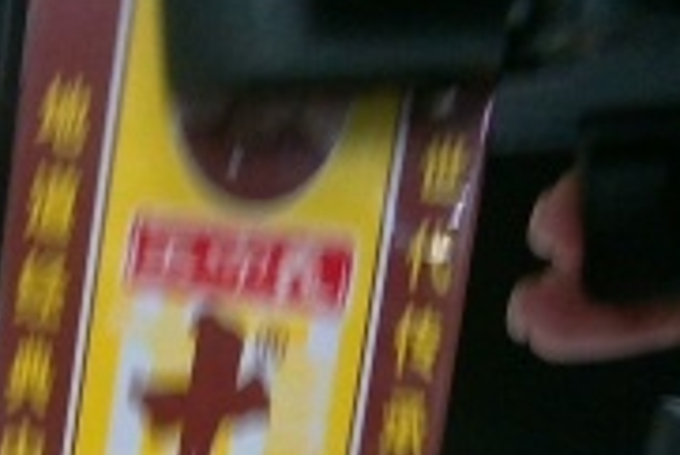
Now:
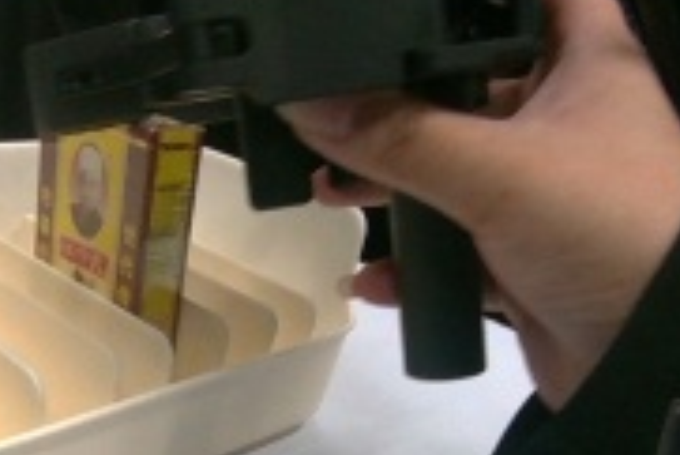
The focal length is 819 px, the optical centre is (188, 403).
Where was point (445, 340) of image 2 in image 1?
moved
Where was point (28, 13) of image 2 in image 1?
out of view
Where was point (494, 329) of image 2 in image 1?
out of view
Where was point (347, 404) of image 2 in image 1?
out of view
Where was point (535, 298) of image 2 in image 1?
moved
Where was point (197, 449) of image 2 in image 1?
out of view
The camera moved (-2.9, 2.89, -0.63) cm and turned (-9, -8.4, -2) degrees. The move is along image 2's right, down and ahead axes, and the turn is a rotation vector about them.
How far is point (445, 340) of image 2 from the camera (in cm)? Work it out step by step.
Match in image 1: it moved, so can't triangulate
Depth ≈ 23.7 cm
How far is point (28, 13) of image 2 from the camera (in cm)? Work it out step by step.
Match in image 1: out of view, so can't triangulate
Depth ≈ 232.8 cm
